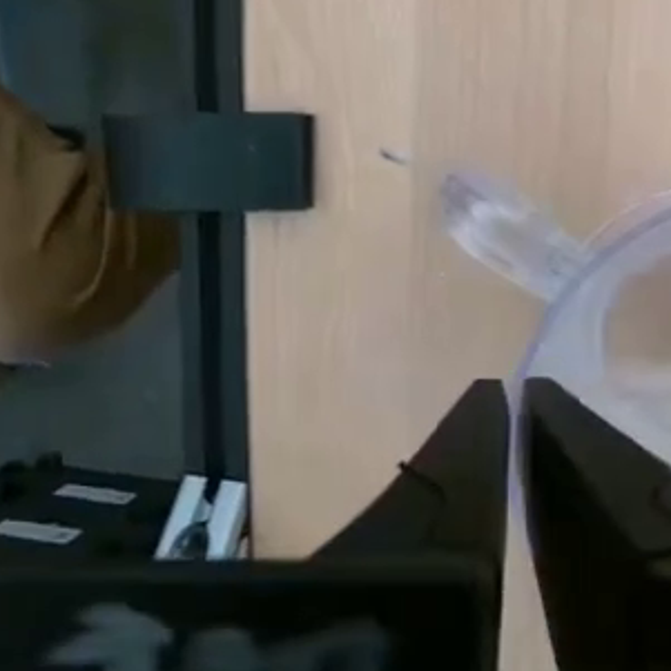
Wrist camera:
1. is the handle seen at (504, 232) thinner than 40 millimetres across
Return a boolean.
True
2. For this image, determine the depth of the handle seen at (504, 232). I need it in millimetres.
Approx. 178 millimetres.
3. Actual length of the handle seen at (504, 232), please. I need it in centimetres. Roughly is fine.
Approx. 4 centimetres.
